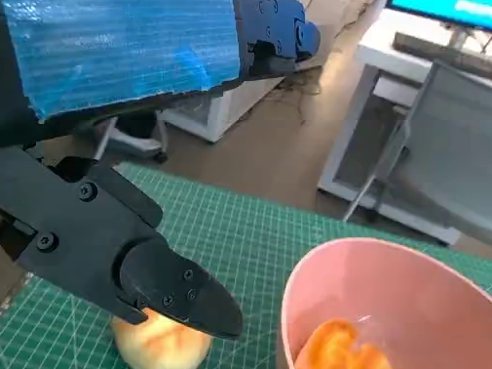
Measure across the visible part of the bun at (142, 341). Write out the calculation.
True size ≈ 6.8 cm
Opposite edges: (111, 328), (198, 365)
Apparent size = sqrt((198 - 111)^2 + (365 - 328)^2) = 95 px
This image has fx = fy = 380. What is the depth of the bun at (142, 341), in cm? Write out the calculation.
Distance = focal length * true size / apparent size = 380 * 6.8 / 95 = 27.2 cm
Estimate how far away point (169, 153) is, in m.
1.542
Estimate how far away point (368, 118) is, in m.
1.269
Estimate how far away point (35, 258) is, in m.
0.073
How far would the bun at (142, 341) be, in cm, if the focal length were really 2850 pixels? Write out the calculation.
Distance = focal length * true size / apparent size = 2850 * 6.8 / 95 = 204.0 cm
